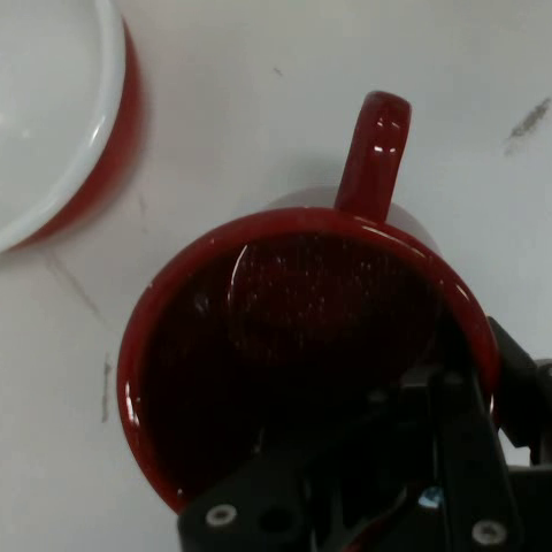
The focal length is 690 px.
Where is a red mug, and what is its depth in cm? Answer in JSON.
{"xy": [298, 309], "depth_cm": 22.5}
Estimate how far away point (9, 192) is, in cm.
31.3
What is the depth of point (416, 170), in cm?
29.0
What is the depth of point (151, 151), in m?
0.311
